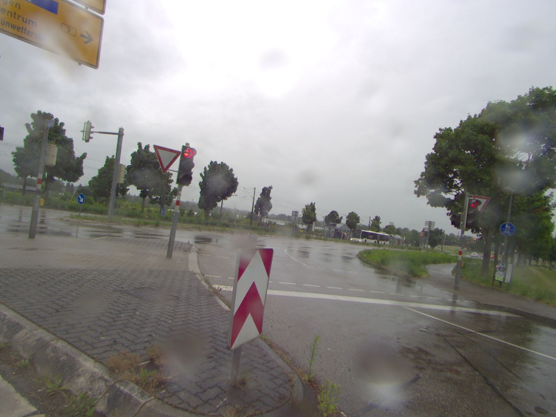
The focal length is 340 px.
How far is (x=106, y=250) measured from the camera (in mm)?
9789

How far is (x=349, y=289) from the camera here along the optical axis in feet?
31.6

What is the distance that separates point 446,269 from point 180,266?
20.7 meters

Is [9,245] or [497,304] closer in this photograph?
[9,245]

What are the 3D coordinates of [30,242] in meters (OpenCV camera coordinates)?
(-6.89, 0.90, 9.38)

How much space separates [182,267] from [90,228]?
9.05 meters

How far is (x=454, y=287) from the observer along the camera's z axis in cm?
1392

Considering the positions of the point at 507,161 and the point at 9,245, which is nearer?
the point at 9,245

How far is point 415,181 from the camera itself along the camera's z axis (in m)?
21.5

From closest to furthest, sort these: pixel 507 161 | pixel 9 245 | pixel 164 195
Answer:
1. pixel 9 245
2. pixel 507 161
3. pixel 164 195

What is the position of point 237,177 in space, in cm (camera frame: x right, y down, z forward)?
(-608, -435, 5101)

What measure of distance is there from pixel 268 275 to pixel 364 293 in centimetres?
276

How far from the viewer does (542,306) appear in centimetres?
1148

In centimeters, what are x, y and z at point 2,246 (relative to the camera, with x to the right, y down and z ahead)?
(-666, 88, 816)

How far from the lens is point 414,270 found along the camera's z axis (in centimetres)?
1612

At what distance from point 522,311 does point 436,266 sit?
51.7 ft

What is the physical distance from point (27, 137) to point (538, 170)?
44341mm

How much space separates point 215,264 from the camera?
426 inches

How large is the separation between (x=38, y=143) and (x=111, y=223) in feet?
72.4

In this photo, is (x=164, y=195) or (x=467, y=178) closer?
(x=467, y=178)

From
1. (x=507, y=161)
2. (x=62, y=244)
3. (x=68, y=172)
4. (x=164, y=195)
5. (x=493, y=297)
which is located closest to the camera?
(x=62, y=244)

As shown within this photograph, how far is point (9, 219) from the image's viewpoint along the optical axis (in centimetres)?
1473

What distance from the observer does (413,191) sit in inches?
828
